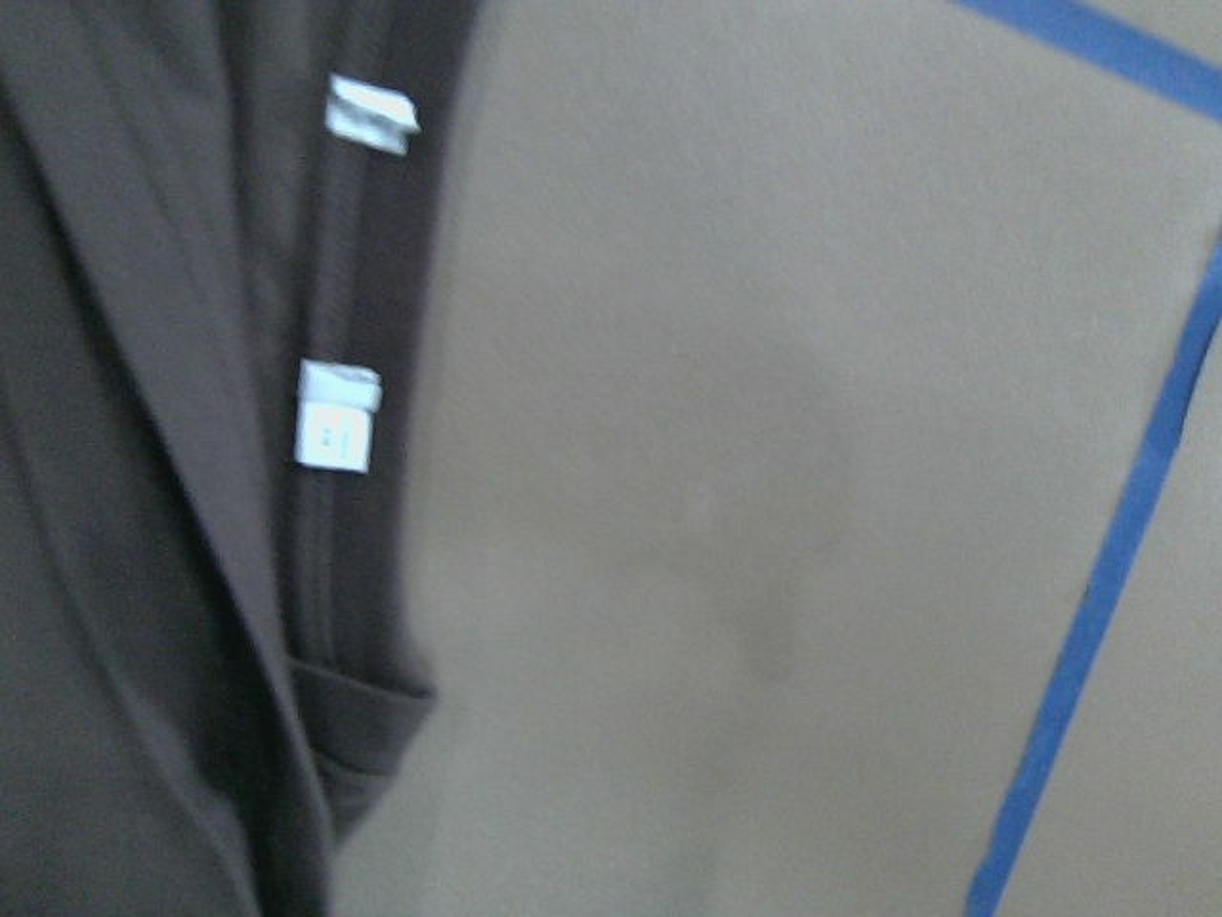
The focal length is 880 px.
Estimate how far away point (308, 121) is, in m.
0.156
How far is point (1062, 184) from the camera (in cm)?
18.9
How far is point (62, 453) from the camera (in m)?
0.160
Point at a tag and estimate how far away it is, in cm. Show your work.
Pixel: (371, 115)
Edges: (327, 103), (419, 129)
Size in pixels = sqrt((419 - 327)**2 + (129 - 103)**2) = 96 px
True size ~ 1.6 cm
Depth = focal length * true size / size in pixels = 880 * 1.6 / 96 = 14.7 cm
